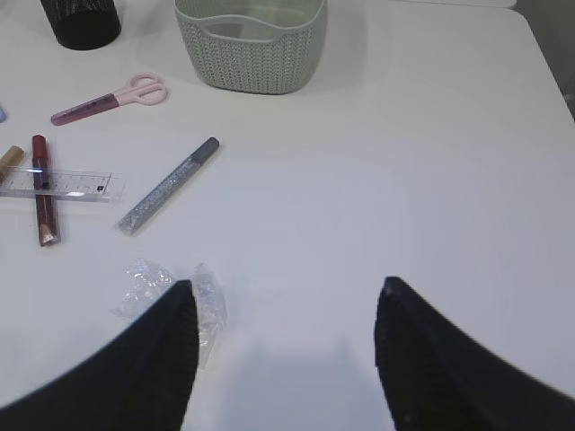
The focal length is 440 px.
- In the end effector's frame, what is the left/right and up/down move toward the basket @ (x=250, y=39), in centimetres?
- It's 2.7cm to the left and 3.6cm up.
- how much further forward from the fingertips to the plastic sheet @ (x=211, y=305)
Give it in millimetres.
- 182mm from the fingertips.
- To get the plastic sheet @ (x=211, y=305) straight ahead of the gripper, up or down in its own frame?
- Go down.
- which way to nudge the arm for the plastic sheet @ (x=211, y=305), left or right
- The answer is left.
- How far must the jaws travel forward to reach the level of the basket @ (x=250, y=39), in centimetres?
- About 36.1cm, forward only.
